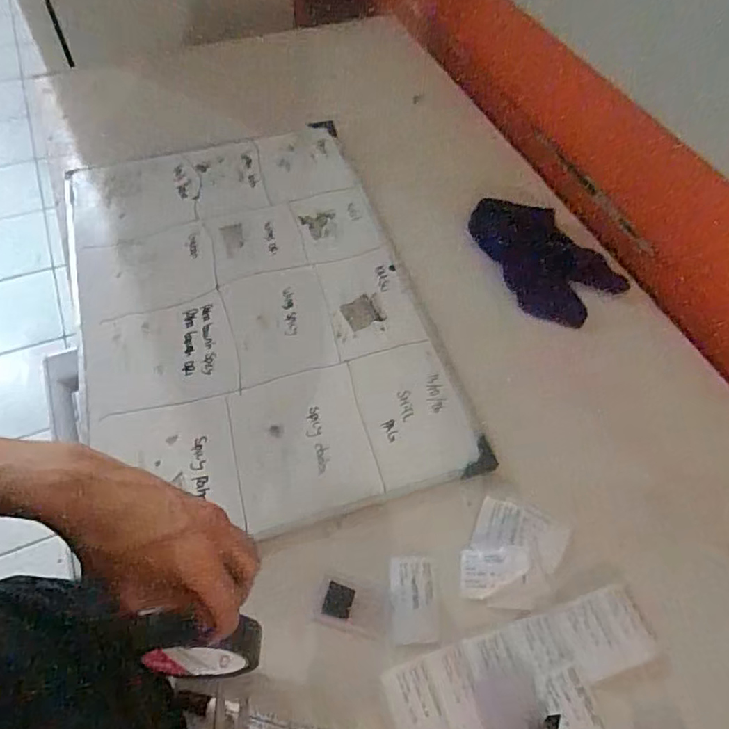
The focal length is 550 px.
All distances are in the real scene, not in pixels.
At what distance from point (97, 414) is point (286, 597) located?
0.268 meters

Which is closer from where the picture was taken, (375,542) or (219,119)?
(375,542)

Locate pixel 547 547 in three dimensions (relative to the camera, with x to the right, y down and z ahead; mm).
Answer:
(170, 169, 510)

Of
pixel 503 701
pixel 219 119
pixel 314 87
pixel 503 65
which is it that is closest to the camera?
pixel 503 701

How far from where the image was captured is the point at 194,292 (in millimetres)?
655

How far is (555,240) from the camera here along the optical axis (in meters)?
0.689

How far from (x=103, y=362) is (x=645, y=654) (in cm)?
59.3

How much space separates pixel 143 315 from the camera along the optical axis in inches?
24.77

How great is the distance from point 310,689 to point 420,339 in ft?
1.175

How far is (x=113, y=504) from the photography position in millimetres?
333

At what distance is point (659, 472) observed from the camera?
1.852 ft

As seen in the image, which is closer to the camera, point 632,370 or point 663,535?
point 663,535

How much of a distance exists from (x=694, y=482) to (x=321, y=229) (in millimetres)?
513

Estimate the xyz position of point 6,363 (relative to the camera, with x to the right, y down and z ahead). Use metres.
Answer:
(-1.054, -0.003, 1.623)

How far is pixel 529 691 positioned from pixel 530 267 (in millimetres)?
464

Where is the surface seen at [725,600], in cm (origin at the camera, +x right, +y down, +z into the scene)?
(32.2, 21.1, 49.2)

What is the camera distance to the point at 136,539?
329mm

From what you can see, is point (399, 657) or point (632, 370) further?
point (632, 370)

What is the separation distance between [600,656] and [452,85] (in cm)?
82.6

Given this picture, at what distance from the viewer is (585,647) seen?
46.5cm

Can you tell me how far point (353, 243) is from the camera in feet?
2.311

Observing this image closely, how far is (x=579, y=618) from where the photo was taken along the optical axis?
475 mm

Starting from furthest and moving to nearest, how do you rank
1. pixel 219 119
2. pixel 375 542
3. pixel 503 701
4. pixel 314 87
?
pixel 219 119 → pixel 314 87 → pixel 375 542 → pixel 503 701
